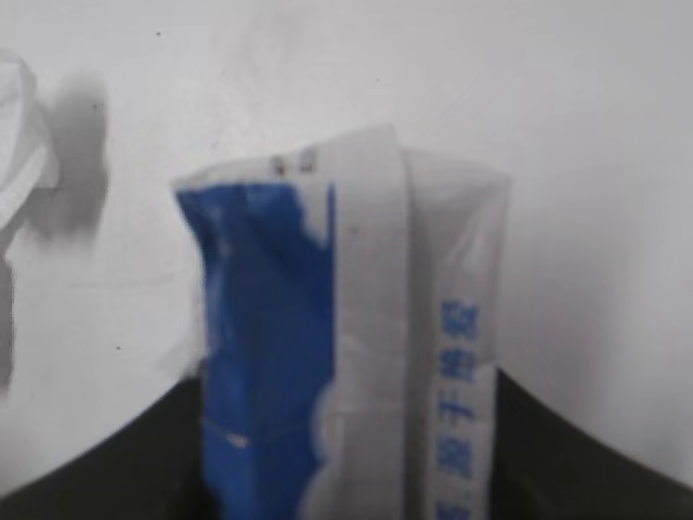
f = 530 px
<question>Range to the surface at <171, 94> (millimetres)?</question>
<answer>It's roughly 159 millimetres from the lens.</answer>
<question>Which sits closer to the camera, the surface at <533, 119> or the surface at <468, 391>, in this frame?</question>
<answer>The surface at <468, 391> is in front.</answer>
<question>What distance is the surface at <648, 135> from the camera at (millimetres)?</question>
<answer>The camera is 162 millimetres from the surface at <648, 135>.</answer>
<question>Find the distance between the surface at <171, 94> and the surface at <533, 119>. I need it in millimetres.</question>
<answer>Around 109 millimetres.</answer>
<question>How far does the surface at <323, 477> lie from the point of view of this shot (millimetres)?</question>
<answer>Somewhere near 60 millimetres.</answer>
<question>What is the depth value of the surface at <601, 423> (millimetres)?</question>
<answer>About 170 millimetres.</answer>
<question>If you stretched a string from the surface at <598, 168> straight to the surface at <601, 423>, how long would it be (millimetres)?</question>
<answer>Around 80 millimetres, point to point.</answer>
